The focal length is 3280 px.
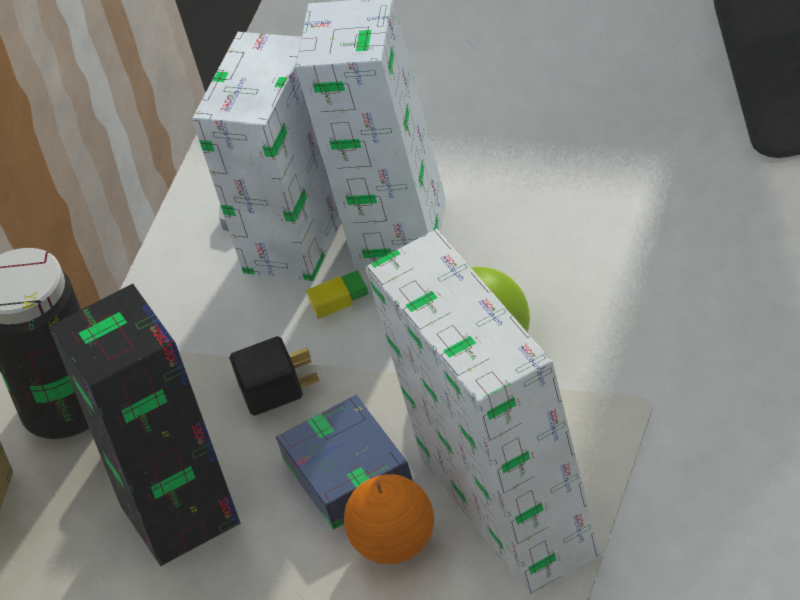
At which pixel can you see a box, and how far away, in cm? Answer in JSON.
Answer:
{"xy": [267, 159], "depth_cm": 250.4}

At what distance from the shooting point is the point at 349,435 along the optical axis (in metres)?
2.429

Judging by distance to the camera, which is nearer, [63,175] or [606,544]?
[606,544]

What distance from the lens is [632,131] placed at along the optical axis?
264.3 centimetres

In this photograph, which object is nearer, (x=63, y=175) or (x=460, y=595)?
(x=460, y=595)

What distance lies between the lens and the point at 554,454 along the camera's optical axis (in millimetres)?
2250

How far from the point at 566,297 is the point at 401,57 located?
0.736ft

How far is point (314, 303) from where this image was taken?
255.4cm

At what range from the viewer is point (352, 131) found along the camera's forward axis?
97.87 inches

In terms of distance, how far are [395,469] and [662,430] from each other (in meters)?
0.199

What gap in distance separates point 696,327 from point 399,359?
26.5 cm

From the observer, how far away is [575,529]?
230.7 centimetres

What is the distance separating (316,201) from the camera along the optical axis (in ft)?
8.475

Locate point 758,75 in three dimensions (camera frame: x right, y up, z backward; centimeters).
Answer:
(28.9, 18.1, -264.4)

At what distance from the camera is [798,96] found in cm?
261.8

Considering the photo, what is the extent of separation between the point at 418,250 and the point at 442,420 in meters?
0.121

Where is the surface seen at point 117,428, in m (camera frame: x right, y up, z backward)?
(-0.199, -0.090, -2.312)

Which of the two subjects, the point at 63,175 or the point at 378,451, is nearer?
the point at 378,451
